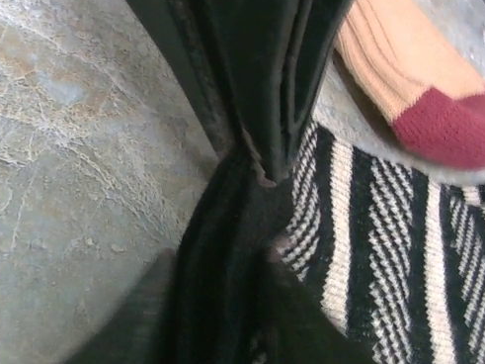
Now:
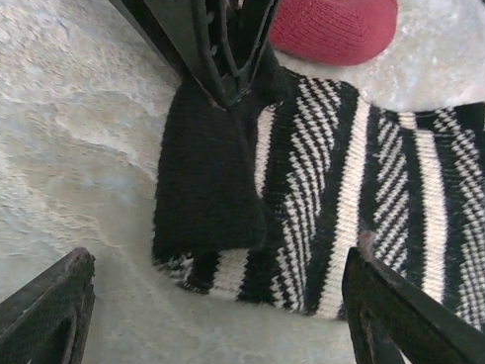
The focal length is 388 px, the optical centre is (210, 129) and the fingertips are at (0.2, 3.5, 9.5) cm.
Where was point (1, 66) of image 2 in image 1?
[141, 77]
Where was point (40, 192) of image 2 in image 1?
[171, 202]
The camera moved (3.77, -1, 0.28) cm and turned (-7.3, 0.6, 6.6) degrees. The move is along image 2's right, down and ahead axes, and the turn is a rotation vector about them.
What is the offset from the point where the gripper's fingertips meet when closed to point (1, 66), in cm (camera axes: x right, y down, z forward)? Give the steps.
Same point in image 1: (141, 77)
Lens distortion: small
With the camera's turn undone = (141, 77) rotated by (7.3, -0.6, -6.6) degrees = (126, 34)
Shift in x = 126 − 1 = 125 px
Pixels from centre = 126 − 210 = -84 px
Depth = (focal length × move right − pixels from centre × move ahead) / shift = (388 × 3.77 − (-84) × 0.28) / 125 = (1462.76 − (-23.52)) / 125 = 1486.28 / 125 = 11.9 cm
Right of the camera = (x − centre x) × depth / focal length = (1 − 210) × 11.9 / 388 = -6.4 cm
Down from the camera = (y − centre y) × depth / focal length = (66 − 129) × 11.9 / 388 = -1.9 cm
From the fingertips = (right, down, depth) − fingertips = (-6.4, -1.9, 11.9) − (0.2, 3.5, 9.5) = (-6.6, -5.4, 2.4) cm
Between the fingers? no
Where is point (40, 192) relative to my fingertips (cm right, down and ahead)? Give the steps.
Same point in image 1: (171, 202)
Lens distortion: small
With the camera's turn undone = (171, 202) rotated by (7.3, -0.6, -6.6) degrees = (173, 156)
Shift in x = 173 − 40 = 133 px
Pixels from centre = 173 − 210 = -37 px
Depth = (focal length × move right − pixels from centre × move ahead) / shift = (388 × 3.77 − (-37) × 0.28) / 133 = (1462.76 − (-10.36)) / 133 = 1473.12 / 133 = 11.1 cm
Right of the camera = (x − centre x) × depth / focal length = (40 − 210) × 11.1 / 388 = -4.9 cm
Down from the camera = (y − centre y) × depth / focal length = (192 − 129) × 11.1 / 388 = 1.8 cm
From the fingertips = (right, down, depth) − fingertips = (-4.9, 1.8, 11.1) − (0.2, 3.5, 9.5) = (-5.1, -1.7, 1.6) cm
Between the fingers? no
